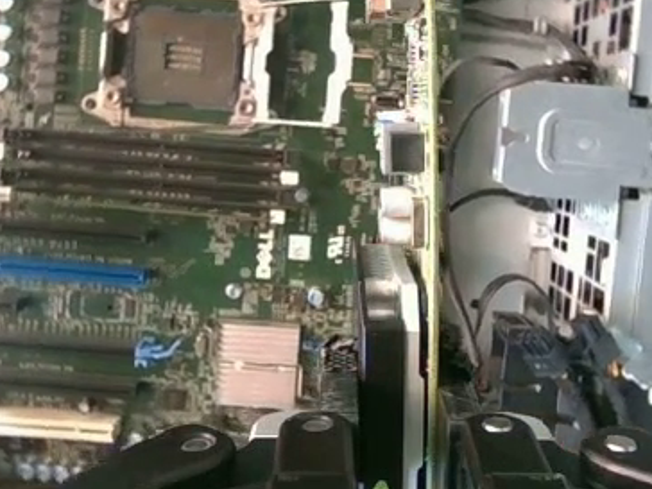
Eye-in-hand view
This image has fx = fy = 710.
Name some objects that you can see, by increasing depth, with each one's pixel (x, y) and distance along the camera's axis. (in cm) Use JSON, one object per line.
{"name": "black cable", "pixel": [608, 405], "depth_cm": 29.9}
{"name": "black cable", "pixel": [498, 283], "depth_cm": 36.1}
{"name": "black cable", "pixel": [513, 25], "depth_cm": 39.0}

